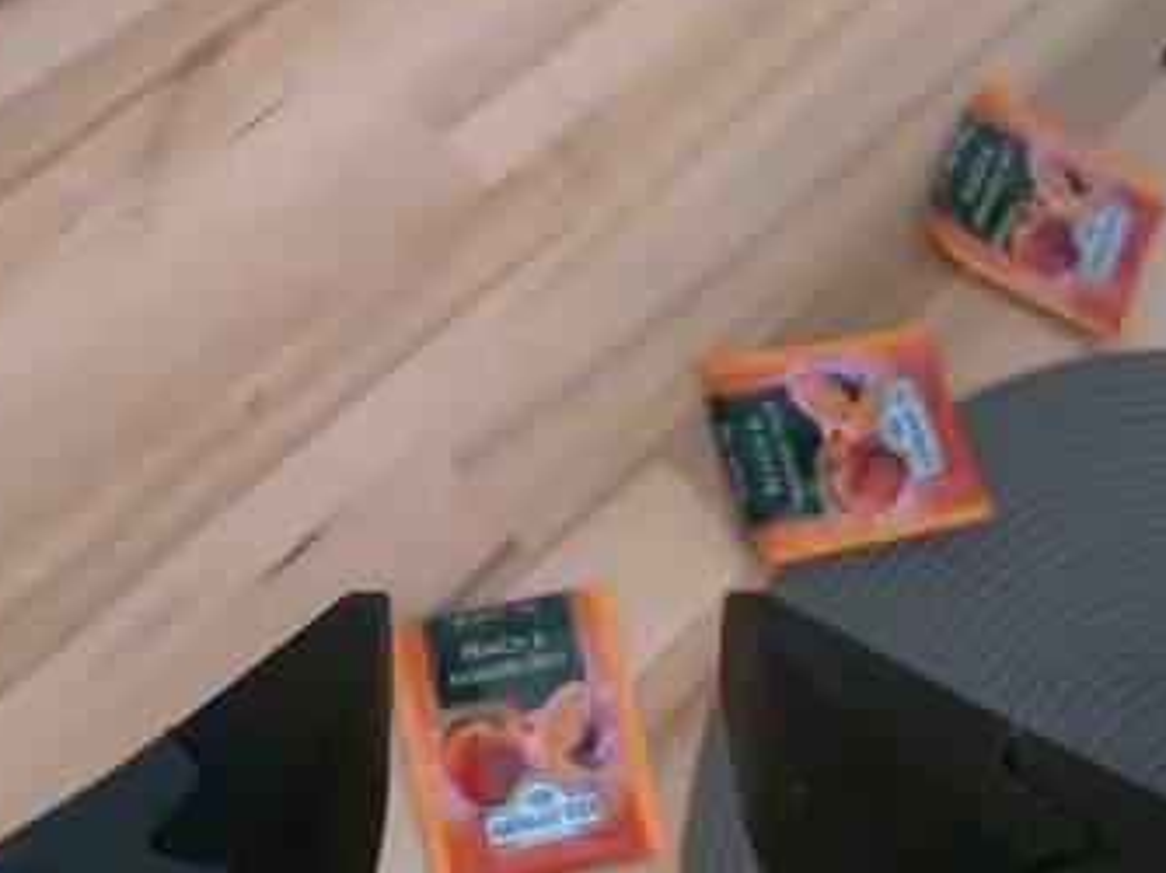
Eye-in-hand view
the orange-green sachet located at column 1045, row 221 real width ... 75 mm
the orange-green sachet located at column 1045, row 221 vs the orange tea sachet located at column 514, row 703 farther ... The orange-green sachet
